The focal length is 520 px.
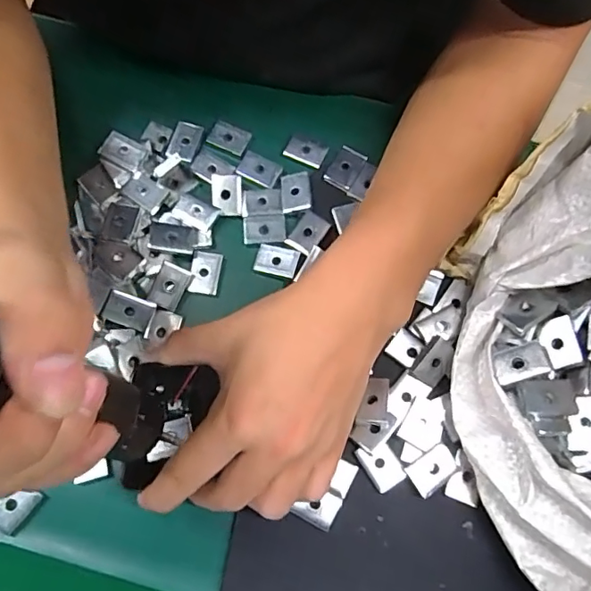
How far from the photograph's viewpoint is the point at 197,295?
338 mm

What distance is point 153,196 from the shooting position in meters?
0.343

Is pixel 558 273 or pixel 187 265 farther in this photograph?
pixel 187 265

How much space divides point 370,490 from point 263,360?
116mm

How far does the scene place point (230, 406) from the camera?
242mm

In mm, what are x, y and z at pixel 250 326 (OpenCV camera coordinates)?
(-23, 16, 264)

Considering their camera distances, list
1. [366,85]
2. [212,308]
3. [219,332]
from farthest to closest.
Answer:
[366,85] → [212,308] → [219,332]

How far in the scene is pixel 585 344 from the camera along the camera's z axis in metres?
0.284

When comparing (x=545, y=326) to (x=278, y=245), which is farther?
(x=278, y=245)

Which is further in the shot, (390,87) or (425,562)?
(390,87)

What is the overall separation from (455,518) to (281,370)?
0.496ft

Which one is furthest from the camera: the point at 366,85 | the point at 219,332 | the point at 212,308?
the point at 366,85

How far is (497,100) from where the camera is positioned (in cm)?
29.0

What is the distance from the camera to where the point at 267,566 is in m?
0.296

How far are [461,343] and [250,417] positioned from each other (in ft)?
0.464

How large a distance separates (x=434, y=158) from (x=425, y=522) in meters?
0.209

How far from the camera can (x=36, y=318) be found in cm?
14.2

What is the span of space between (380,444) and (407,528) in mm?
49

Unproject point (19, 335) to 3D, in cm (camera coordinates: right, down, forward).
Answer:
(-7.5, 1.1, 14.0)

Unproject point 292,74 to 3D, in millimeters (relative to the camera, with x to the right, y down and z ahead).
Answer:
(-2, -161, 378)

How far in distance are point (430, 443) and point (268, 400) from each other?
0.121m

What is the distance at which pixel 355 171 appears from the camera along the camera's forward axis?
356 millimetres

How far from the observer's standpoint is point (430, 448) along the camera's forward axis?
30.6cm
